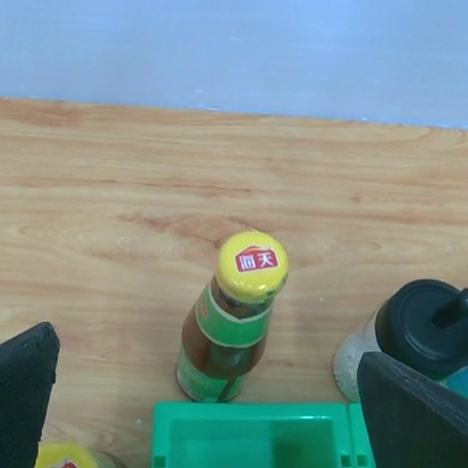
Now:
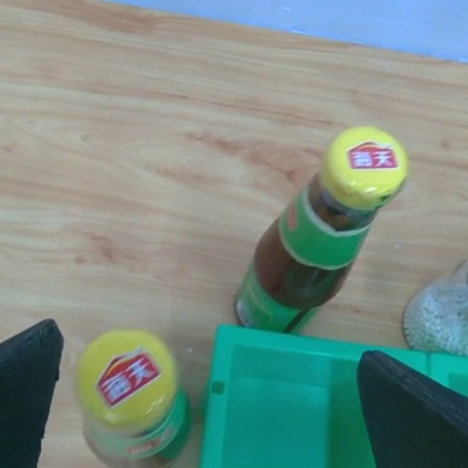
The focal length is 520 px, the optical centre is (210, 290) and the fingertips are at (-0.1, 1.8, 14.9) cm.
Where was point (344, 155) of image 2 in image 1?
[233, 259]
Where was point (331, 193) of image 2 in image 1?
[226, 292]
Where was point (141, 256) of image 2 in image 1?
[85, 337]
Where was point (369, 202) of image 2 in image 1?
[259, 297]
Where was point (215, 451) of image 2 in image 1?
out of view
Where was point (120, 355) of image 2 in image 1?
out of view
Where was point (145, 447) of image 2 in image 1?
out of view
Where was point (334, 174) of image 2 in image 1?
[225, 277]
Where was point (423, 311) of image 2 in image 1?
[347, 359]
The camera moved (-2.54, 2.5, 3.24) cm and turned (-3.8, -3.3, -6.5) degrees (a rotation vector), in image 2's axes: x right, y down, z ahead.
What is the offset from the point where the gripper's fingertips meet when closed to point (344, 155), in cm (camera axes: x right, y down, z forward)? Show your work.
In image 1: (233, 259)
Lens distortion: small
Corrected for the turn = (233, 259) rotated by (3.8, 3.3, 6.5) degrees = (269, 229)
Disparity in x = 269 - 344 = -75 px
Pixels from centre = 269 - 210 = 59 px
Depth = (focal length * move right - pixels from centre * move ahead) / disparity = (520 * (-2.54) - 59 * 3.24) / (-75) = (-1320.8 - 191.16) / (-75) = -1511.96 / (-75) = 20.2 cm
Right of the camera = (x - centre x) * depth / focal length = (344 - 210) * 20.2 / 520 = 5.2 cm
Down from the camera = (y - centre y) * depth / focal length = (155 - 290) * 20.2 / 520 = -5.2 cm
From the fingertips = (right, down, depth) - fingertips = (5.2, -5.2, 20.2) - (-0.1, 1.8, 14.9) = (5.3, -7.0, 5.3) cm
Between the fingers? no
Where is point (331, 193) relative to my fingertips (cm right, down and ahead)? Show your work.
In image 1: (226, 292)
Lens distortion: small
Corrected for the turn = (226, 292) rotated by (3.8, 3.3, 6.5) degrees = (258, 261)
Disparity in x = 258 - 331 = -73 px
Pixels from centre = 258 - 210 = 48 px
Depth = (focal length * move right - pixels from centre * move ahead) / disparity = (520 * (-2.54) - 48 * 3.24) / (-73) = (-1320.8 - 155.52) / (-73) = -1476.32 / (-73) = 20.2 cm
Right of the camera = (x - centre x) * depth / focal length = (331 - 210) * 20.2 / 520 = 4.7 cm
Down from the camera = (y - centre y) * depth / focal length = (193 - 290) * 20.2 / 520 = -3.8 cm
From the fingertips = (right, down, depth) - fingertips = (4.7, -3.8, 20.2) - (-0.1, 1.8, 14.9) = (4.8, -5.6, 5.3) cm
Between the fingers? no
